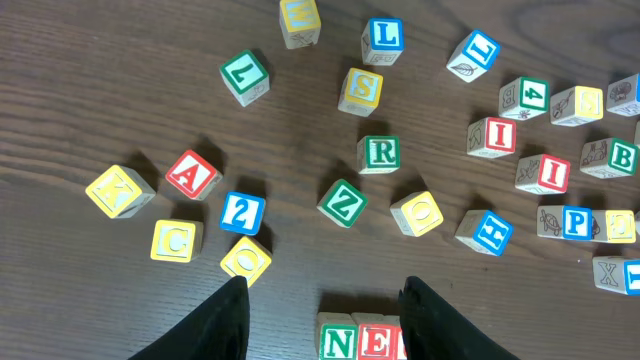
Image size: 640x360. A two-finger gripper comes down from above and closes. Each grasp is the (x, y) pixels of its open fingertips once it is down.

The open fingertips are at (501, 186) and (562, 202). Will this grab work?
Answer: No

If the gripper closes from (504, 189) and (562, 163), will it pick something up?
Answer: Yes

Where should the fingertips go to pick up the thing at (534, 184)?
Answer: [[503, 188], [554, 151]]

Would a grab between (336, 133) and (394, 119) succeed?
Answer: No

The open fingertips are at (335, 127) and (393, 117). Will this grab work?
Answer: No

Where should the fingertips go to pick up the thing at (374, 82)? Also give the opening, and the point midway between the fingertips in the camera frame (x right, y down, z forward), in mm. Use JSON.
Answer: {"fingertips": [[329, 90], [383, 104]], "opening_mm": 53, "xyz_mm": [32, -77, 301]}

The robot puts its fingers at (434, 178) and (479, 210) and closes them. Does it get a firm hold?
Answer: No

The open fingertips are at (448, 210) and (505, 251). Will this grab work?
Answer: Yes

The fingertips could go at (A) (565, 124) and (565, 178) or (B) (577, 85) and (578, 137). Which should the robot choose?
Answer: B

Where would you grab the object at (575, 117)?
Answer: [[566, 141], [569, 79]]

